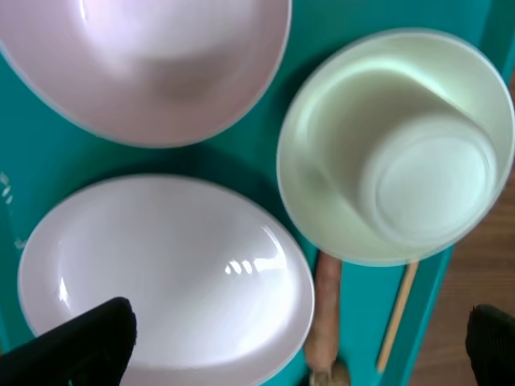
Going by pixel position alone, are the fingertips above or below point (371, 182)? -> Below
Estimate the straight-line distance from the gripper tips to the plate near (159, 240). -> 16.3cm
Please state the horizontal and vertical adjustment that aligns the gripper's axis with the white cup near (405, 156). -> Right: 3.8cm, up: 2.9cm
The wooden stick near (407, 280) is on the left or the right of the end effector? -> Right
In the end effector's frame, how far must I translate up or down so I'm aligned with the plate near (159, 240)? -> Down: 5.6cm
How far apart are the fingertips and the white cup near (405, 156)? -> 6.9cm
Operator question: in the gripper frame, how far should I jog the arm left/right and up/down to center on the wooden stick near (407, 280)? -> Right: 7.8cm, down: 9.9cm
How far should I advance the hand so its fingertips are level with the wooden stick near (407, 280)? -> 13.3cm
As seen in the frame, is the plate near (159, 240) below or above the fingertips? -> Above
